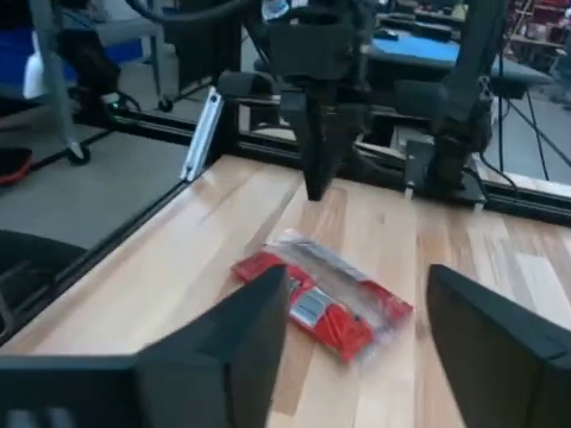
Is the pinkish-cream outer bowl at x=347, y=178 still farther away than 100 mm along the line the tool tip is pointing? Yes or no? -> No pinkish-cream outer bowl in view, so I can't say.
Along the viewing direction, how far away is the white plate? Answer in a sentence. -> I can't spot any white plate.
